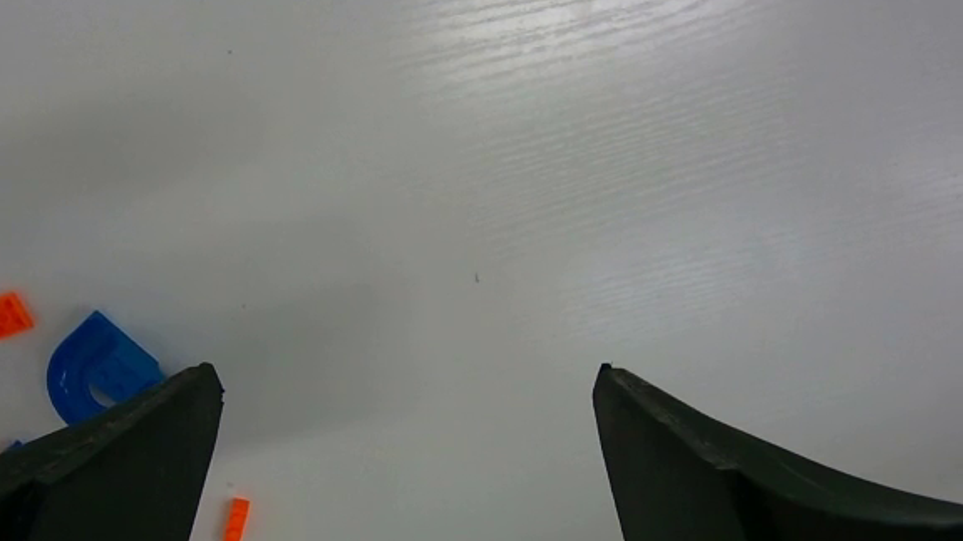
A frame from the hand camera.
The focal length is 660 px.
In the camera's view, which direction should the gripper travel to reach the orange square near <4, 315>, left or right?
left
Fill the blank with left or right so the sentence is correct for the camera view: 'The gripper is not to the ___ of the orange square.'
left
Does the blue arched lego near <97, 357> appear somewhere other than right of the photo's centre?
yes
